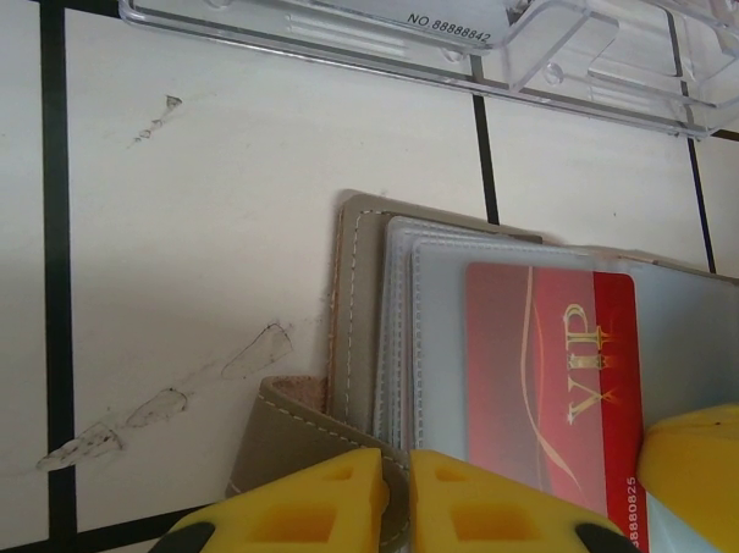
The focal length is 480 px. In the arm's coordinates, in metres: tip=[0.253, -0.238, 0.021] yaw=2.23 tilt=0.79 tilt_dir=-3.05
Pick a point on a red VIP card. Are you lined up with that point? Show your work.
Red VIP card: pixel (550, 380)
Spot straight below the gripper: (395, 471)
Gap right in the image ≈ 0.041 m
Gap up in the image ≈ 0.017 m
Image right, in the arm's axes = (cos(yaw), sin(yaw)) = (cos(2.23), sin(2.23)) = (-0.612, 0.790)
Image up, in the arm's axes = (-sin(yaw), cos(yaw)) = (-0.790, -0.612)
Move = gap right * image right + gap up * image up = 0.041 * (-0.612, 0.790) + 0.017 * (-0.790, -0.612) = (-0.039, 0.022) m
Target = tip + move = (0.253, -0.238) + (-0.039, 0.022) = (0.214, -0.216) m
Distance to move = sqrt((-0.039)^2 + 0.022^2) = 0.045 m
Lined up (within 0.02 m)? 0.045 >= 0.02, so no
